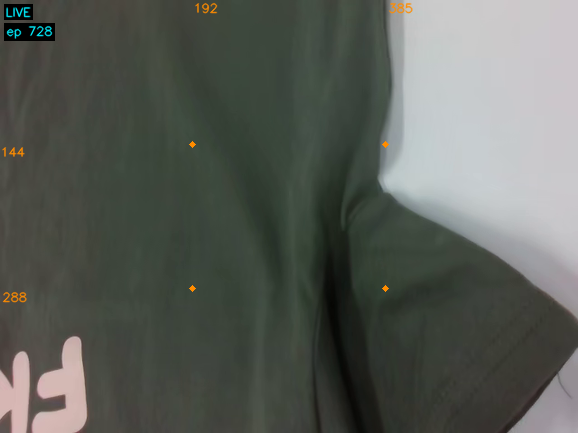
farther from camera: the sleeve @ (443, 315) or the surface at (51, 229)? The surface at (51, 229)
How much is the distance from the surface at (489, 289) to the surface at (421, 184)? 5.3 centimetres
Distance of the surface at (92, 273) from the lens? 28.4 centimetres
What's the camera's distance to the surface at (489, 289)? 19.6 centimetres
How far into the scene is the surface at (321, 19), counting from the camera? 27.0 centimetres
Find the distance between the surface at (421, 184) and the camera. 22.8 centimetres
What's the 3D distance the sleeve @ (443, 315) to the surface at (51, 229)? 21.8 centimetres
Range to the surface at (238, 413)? 23.3 centimetres
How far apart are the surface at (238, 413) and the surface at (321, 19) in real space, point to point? 18.8 centimetres
